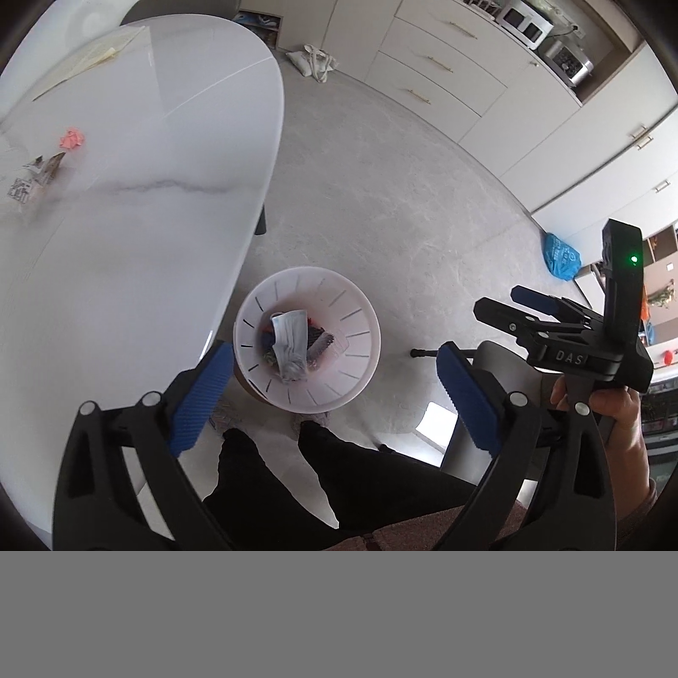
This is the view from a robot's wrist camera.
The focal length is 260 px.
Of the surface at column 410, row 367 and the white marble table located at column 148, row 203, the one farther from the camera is the surface at column 410, row 367.
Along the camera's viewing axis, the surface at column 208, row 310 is 19 cm out.
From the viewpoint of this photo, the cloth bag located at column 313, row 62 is 137 cm away.
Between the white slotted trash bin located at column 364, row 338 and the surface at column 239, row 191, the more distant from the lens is the white slotted trash bin located at column 364, row 338.
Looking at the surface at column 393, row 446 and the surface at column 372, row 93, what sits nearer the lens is the surface at column 393, row 446.
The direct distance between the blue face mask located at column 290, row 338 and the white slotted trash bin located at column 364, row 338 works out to 16 cm.
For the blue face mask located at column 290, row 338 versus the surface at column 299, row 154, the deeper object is the surface at column 299, row 154.
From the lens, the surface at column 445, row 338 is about 110 cm away.
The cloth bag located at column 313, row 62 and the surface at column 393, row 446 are 229 cm apart.
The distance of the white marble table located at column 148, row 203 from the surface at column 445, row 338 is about 119 cm.
